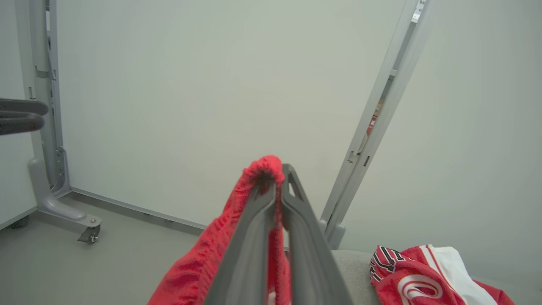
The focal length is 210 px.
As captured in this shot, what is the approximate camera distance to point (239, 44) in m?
0.568

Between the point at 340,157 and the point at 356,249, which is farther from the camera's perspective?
the point at 356,249

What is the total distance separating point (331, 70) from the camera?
0.576m

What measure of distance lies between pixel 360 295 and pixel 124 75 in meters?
0.814

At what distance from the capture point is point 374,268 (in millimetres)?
369

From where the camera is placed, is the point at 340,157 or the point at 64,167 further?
the point at 64,167

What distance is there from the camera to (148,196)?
74.7 centimetres

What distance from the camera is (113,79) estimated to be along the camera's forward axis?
2.045 ft

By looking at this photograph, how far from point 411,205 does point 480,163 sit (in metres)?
0.237

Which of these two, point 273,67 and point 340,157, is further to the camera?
point 340,157

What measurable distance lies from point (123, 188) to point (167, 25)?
22.72 inches

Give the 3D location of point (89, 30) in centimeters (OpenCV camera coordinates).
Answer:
(-52.7, -35.2, 57.7)

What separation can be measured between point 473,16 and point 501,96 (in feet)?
0.782

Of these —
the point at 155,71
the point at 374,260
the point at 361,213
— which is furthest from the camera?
the point at 361,213

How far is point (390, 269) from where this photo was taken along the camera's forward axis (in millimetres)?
336

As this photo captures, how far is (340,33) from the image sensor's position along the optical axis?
543 mm

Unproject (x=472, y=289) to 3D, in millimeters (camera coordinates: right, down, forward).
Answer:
(292, 201, 281)

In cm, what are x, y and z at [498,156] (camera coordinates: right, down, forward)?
(69.7, 1.5, 60.2)

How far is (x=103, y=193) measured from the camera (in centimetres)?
76.1

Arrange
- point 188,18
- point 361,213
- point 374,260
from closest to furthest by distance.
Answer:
point 374,260 → point 188,18 → point 361,213

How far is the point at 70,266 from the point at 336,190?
33.26 inches

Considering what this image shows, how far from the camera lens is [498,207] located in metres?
0.651

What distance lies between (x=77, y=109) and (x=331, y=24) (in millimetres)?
832
